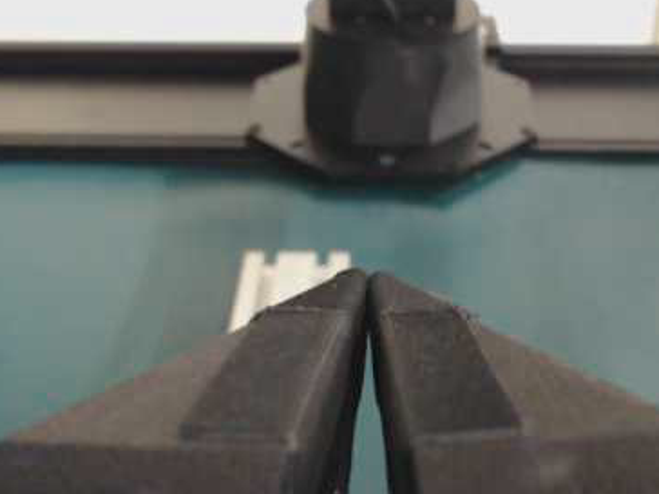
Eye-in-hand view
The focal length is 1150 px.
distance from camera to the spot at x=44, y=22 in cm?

150.6 cm

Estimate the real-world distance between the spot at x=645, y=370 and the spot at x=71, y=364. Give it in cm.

29.1 cm

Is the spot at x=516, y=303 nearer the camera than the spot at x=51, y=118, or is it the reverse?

the spot at x=516, y=303

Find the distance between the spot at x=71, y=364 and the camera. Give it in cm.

59.3 cm

